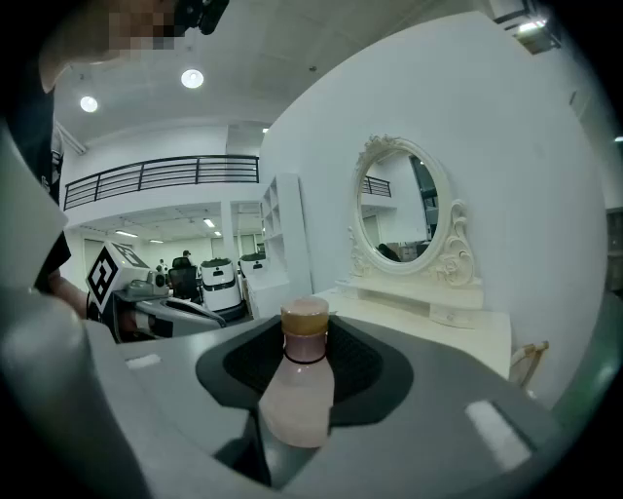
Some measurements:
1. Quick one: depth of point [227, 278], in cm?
226.4
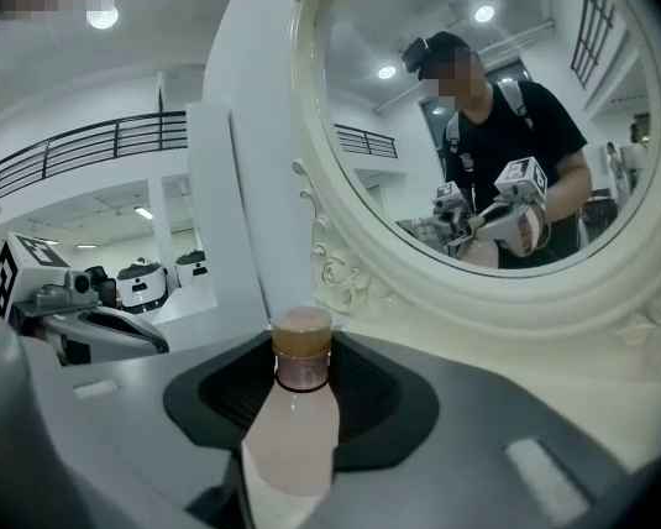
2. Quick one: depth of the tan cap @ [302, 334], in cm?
8.8
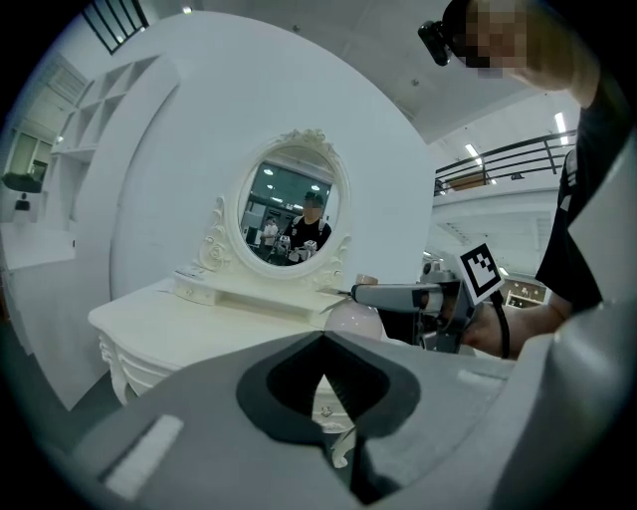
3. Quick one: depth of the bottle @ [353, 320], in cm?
17.1
